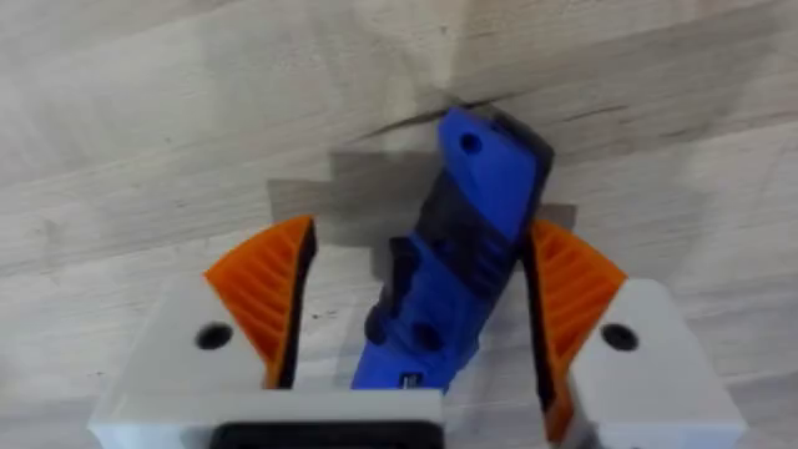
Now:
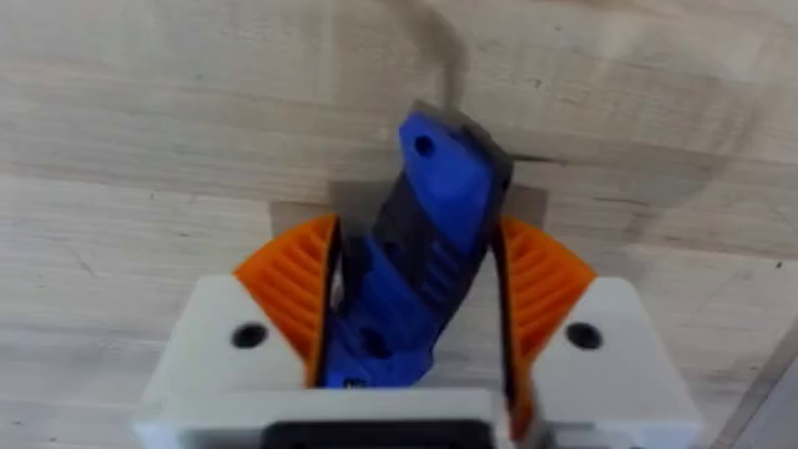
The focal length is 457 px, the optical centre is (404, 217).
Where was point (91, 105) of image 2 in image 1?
[112, 192]
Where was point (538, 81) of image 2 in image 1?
[437, 28]
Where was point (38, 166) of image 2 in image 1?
[100, 253]
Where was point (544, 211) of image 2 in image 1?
hidden
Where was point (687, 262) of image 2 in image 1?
[708, 151]
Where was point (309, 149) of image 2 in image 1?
[275, 169]
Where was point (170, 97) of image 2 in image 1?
[158, 166]
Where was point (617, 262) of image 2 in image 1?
[622, 177]
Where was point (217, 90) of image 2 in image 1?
[187, 146]
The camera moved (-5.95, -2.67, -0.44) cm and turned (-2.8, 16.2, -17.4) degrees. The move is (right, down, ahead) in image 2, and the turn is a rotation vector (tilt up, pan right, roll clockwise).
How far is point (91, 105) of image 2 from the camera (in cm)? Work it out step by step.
Same point in image 1: (112, 192)
Lens distortion: small
Corrected for the turn = (112, 192) rotated by (2.8, -16.2, 17.4) degrees = (-86, 26)
Shift in x = -86 - 91 = -177 px
Pixels from centre = -86 - 404 = -490 px
Depth = (focal length × move right - pixels from centre × move ahead) / shift = (457 × (-5.95) - (-490) × (-0.44)) / (-177) = (-2719.15 - 215.6) / (-177) = -2934.75 / (-177) = 16.6 cm
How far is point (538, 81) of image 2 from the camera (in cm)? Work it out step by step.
Same point in image 1: (437, 28)
Lens distortion: small
Corrected for the turn = (437, 28) rotated by (2.8, -16.2, 17.4) degrees = (368, 0)
Shift in x = 368 - 538 = -170 px
Pixels from centre = 368 - 404 = -36 px
Depth = (focal length × move right - pixels from centre × move ahead) / shift = (457 × (-5.95) - (-36) × (-0.44)) / (-170) = (-2719.15 - 15.84) / (-170) = -2734.99 / (-170) = 16.1 cm
